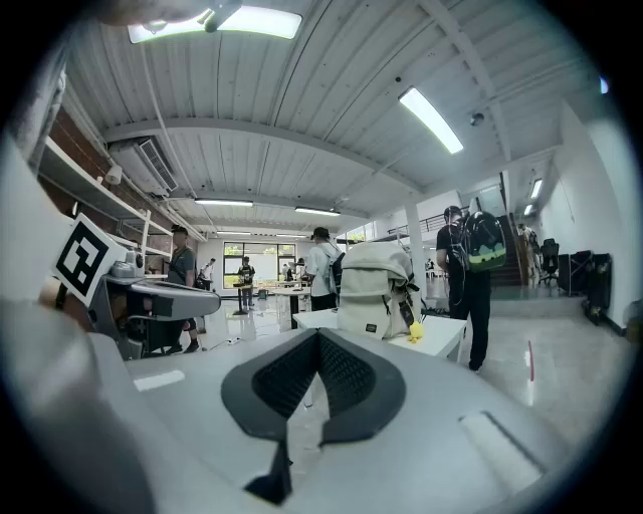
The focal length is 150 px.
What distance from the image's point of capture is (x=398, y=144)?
1.90 meters

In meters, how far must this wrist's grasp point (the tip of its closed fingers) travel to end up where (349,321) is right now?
0.58

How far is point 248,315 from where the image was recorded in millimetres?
3286

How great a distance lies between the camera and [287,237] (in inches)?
192.64

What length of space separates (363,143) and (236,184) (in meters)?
2.55

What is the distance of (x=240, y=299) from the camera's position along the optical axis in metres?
3.67

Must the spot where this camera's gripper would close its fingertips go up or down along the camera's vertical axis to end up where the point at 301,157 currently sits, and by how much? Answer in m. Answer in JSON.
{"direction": "up", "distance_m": 1.665}

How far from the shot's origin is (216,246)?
4.63 meters

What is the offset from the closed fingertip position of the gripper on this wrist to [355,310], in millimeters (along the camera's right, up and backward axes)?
(163, -190, -514)

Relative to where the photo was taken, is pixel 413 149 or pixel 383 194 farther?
pixel 383 194

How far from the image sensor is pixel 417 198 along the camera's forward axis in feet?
10.68

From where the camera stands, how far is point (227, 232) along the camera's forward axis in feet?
15.24

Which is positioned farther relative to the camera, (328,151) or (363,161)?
(363,161)

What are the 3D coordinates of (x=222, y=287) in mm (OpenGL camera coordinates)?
(-3302, -1129, -4588)

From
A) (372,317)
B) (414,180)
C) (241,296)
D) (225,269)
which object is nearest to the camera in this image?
(372,317)

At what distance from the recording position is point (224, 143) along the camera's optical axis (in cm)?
167.5

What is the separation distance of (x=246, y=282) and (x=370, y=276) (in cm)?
407.6

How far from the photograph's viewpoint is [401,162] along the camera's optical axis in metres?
2.33

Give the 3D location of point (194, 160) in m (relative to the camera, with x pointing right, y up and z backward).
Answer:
(-2.065, 1.569, -1.823)

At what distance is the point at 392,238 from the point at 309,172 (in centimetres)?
249.5

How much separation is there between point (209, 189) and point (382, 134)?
3.50 meters

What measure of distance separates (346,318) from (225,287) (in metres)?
5.20

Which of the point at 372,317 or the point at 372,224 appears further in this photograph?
the point at 372,224

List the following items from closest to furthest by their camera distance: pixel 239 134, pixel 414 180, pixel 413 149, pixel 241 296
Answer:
pixel 239 134 < pixel 413 149 < pixel 414 180 < pixel 241 296

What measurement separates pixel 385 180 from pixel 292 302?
9.914ft

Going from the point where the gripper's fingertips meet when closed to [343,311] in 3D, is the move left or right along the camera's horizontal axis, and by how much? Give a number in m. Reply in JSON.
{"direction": "right", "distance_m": 0.118}

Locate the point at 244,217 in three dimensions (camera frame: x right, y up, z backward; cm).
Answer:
(-236.9, 118.9, -444.3)
